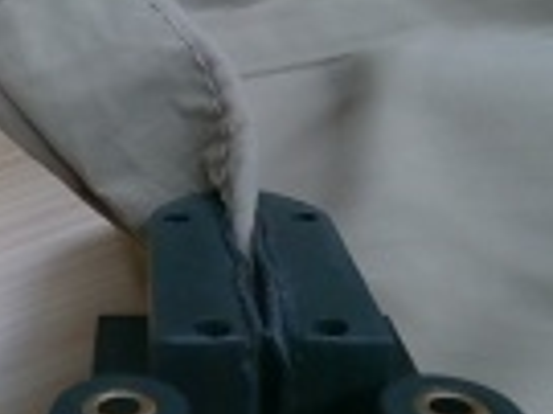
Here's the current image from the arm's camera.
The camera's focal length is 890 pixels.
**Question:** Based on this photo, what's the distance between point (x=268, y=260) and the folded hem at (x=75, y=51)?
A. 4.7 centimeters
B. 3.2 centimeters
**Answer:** A.

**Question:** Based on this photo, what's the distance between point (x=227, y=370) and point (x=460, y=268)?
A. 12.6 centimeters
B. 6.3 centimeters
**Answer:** A.

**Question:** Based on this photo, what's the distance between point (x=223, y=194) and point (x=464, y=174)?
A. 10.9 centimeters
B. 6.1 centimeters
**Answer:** A.

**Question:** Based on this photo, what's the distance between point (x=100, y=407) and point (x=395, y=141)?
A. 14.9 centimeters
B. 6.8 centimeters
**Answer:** A.

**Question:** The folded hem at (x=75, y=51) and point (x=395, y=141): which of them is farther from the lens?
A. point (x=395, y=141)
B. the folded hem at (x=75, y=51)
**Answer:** A.

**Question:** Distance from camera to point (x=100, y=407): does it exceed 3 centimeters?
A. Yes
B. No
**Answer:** A.

